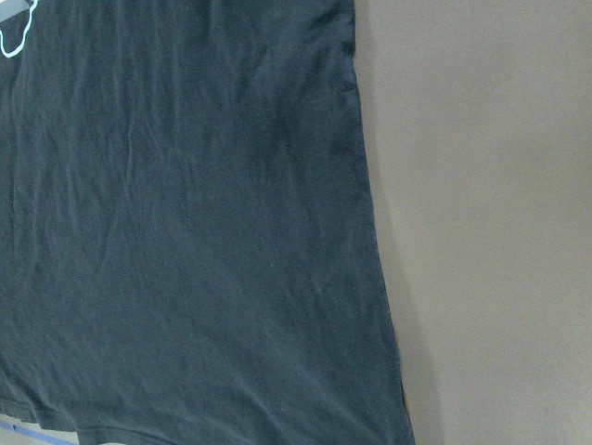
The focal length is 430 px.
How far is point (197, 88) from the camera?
275 millimetres

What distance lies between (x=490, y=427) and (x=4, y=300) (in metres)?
0.472

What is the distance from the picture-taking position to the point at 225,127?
273 mm

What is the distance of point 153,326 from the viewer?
0.352 m

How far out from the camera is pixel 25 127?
367 millimetres

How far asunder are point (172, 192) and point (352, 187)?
0.135 m

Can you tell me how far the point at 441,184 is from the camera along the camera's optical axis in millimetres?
225

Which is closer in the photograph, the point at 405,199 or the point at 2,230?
the point at 405,199

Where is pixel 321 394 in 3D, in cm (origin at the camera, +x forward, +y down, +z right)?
(29.1, 11.6, 1.7)

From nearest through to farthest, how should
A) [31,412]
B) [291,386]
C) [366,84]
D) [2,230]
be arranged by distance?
[366,84] → [291,386] → [2,230] → [31,412]

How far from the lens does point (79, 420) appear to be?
426 mm

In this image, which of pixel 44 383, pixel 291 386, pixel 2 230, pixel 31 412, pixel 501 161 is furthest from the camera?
pixel 31 412

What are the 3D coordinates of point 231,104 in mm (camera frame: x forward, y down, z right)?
(267, -73, -40)

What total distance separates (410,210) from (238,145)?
0.375 feet

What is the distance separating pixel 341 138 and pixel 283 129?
0.120 ft

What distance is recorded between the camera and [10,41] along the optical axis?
351 mm

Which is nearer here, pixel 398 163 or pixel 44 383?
pixel 398 163

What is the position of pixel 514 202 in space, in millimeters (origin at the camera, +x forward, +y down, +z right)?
(211, -10, 108)

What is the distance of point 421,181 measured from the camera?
0.752 feet

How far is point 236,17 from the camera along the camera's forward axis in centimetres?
25.2

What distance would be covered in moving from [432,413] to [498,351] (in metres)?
0.060

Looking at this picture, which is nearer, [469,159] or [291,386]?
[469,159]

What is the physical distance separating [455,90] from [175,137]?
0.592 feet
